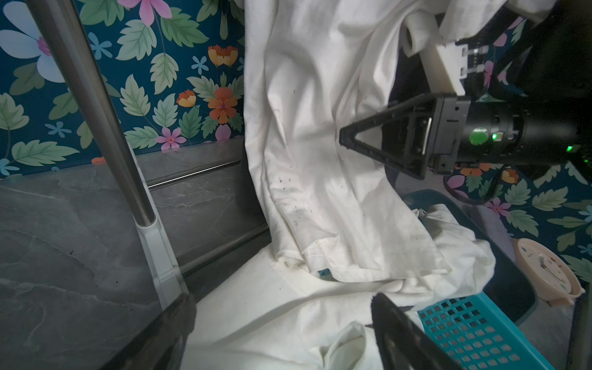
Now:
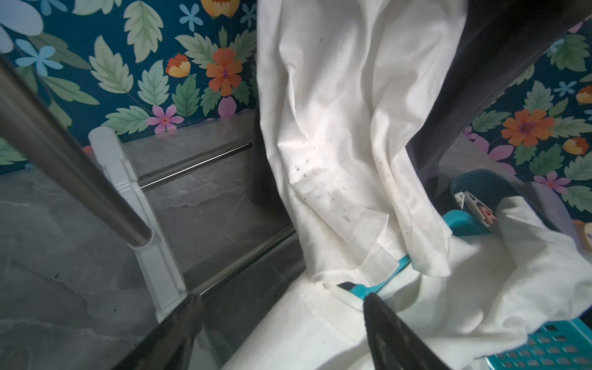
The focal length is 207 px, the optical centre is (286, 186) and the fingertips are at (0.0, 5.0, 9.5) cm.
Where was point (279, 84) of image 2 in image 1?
[261, 118]
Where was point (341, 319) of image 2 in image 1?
[295, 275]
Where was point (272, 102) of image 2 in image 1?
[255, 130]
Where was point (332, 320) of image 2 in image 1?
[288, 275]
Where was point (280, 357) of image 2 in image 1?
[247, 294]
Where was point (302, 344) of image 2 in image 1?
[264, 288]
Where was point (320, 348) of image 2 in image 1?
[277, 292]
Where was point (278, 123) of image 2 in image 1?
[262, 145]
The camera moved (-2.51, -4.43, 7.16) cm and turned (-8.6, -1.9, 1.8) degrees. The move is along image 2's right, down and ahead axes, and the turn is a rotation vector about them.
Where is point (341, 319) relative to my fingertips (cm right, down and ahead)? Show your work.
Match in image 1: (295, 275)
Lens distortion: small
Corrected for the turn = (295, 275) rotated by (8.6, 1.9, -1.8) degrees = (303, 240)
Shift in y = 240 - 319 = -79 px
Pixels from centre = 240 - 186 = 54 px
Depth = (focal length * move down - pixels from centre * move ahead) / shift = (207 * (-4.43) - 54 * 7.16) / (-79) = (-917.01 - 386.64) / (-79) = -1303.65 / (-79) = 16.5 cm
Right of the camera ~ 4.4 cm
Down from the camera ~ 10.0 cm
Offset = (right, down, depth) - fingertips = (4.4, 10.0, 16.5) - (0.0, 5.0, 9.5) = (4.4, 5.0, 7.0) cm
Would closing now pinch that exact spot? no
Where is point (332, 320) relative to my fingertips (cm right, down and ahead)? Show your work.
Match in image 1: (288, 275)
Lens distortion: small
Corrected for the turn = (288, 275) rotated by (8.6, 1.9, -1.8) degrees = (297, 240)
Shift in y = 240 - 320 = -80 px
Pixels from centre = 240 - 186 = 54 px
Depth = (focal length * move down - pixels from centre * move ahead) / shift = (207 * (-4.43) - 54 * 7.16) / (-80) = (-917.01 - 386.64) / (-80) = -1303.65 / (-80) = 16.3 cm
Right of the camera ~ 3.6 cm
Down from the camera ~ 10.0 cm
Offset = (right, down, depth) - fingertips = (3.6, 10.0, 16.3) - (0.0, 5.0, 9.5) = (3.6, 5.0, 6.8) cm
Would closing now pinch that exact spot? no
